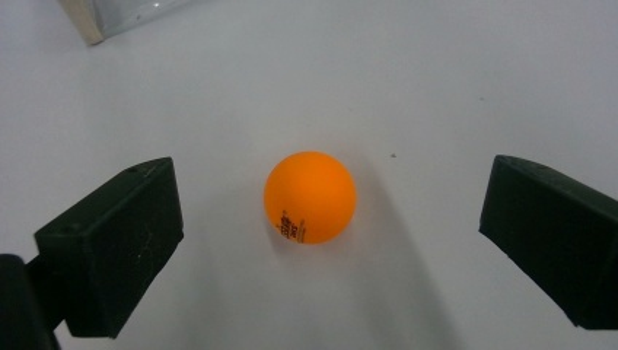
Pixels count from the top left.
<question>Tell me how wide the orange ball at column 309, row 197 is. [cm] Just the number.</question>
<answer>3.9</answer>
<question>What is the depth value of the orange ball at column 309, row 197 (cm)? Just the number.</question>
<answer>12.2</answer>
